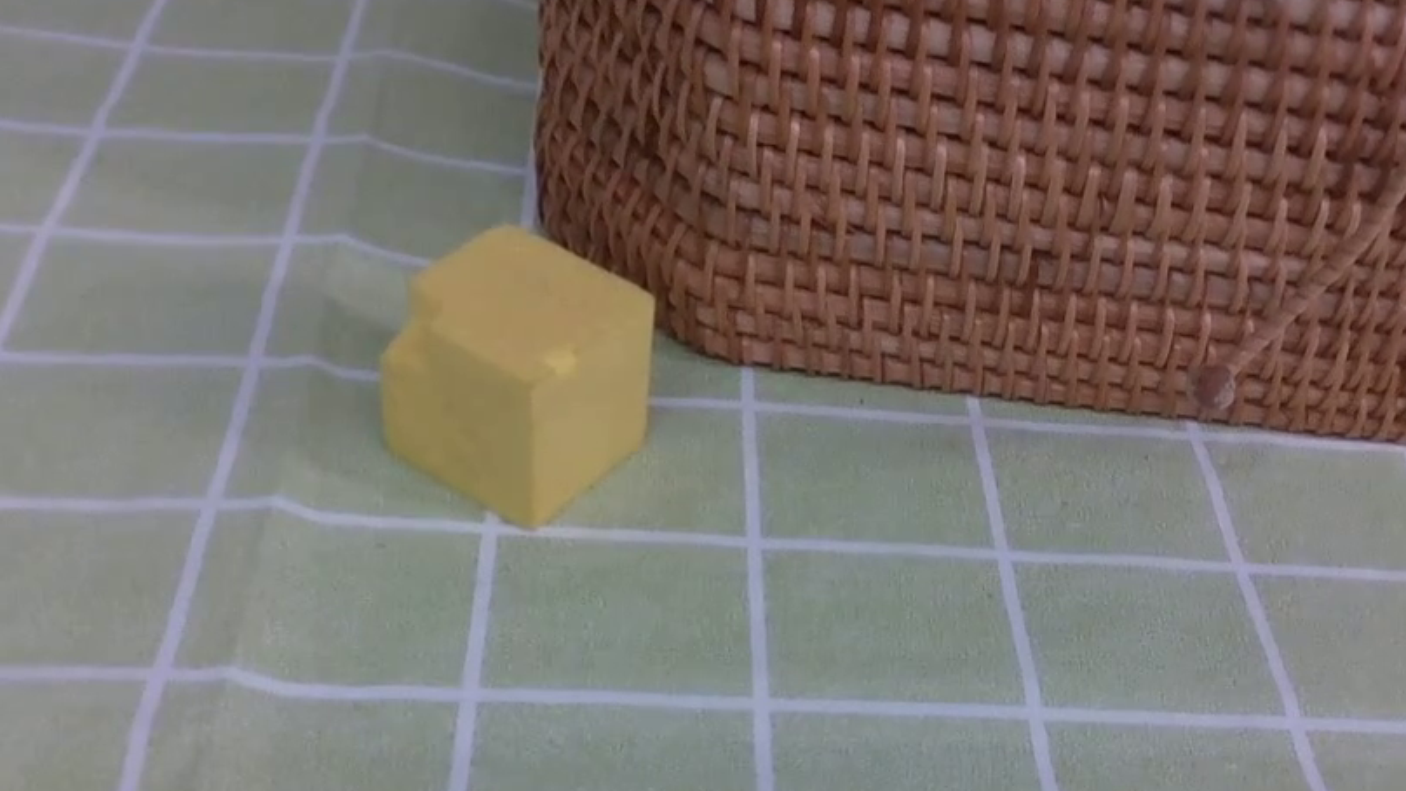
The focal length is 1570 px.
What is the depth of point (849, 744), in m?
0.262
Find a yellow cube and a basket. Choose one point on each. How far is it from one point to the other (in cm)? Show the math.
Yellow cube: pixel (520, 351), depth ≈ 26.6 cm
Basket: pixel (1293, 176), depth ≈ 29.4 cm
Offset across the image ≈ 14.3 cm
Depth offset = 29.4 - 26.6 = 2.8 cm
Total distance = √(offset across the image² + depth offset²) = √(14.3² + 2.8²) = 14.6 cm
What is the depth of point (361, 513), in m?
0.282
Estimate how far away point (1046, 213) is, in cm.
30.0
